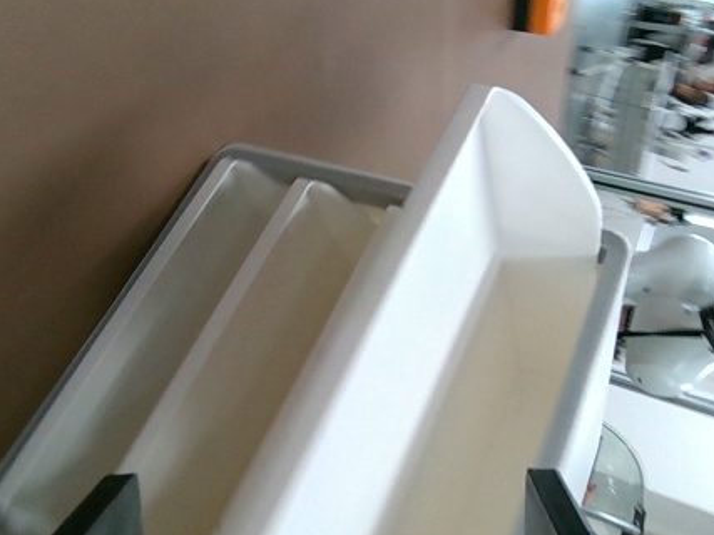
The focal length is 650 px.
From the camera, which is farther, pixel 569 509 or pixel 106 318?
pixel 106 318

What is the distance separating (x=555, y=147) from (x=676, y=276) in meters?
0.583

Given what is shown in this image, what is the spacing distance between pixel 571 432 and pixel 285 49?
36.3cm

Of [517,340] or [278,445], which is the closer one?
[278,445]

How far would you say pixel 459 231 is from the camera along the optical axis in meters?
0.321

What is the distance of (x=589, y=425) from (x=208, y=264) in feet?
0.845

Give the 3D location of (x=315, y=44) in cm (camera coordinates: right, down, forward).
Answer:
(-3.6, -19.1, 54.6)

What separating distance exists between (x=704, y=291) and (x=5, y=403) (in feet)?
2.484

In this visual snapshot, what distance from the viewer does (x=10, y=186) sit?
0.338 metres

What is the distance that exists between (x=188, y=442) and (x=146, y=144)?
185mm

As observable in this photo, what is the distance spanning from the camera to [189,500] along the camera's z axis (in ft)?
1.208

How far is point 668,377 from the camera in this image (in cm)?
83.0

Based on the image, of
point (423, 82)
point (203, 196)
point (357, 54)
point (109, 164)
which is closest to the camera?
point (109, 164)

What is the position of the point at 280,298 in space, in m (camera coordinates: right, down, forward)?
(-0.048, 0.019, 0.412)

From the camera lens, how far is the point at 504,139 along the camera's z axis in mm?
326

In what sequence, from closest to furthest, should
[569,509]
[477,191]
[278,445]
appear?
[569,509]
[278,445]
[477,191]

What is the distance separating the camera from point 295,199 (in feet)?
1.353

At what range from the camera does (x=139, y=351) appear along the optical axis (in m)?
0.416

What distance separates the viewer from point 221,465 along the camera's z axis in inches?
14.77

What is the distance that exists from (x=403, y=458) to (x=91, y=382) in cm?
19.6

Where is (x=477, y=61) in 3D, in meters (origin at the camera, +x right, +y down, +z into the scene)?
(0.175, -0.299, 0.921)

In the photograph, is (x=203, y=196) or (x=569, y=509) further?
(x=203, y=196)

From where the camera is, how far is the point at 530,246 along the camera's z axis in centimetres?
37.1
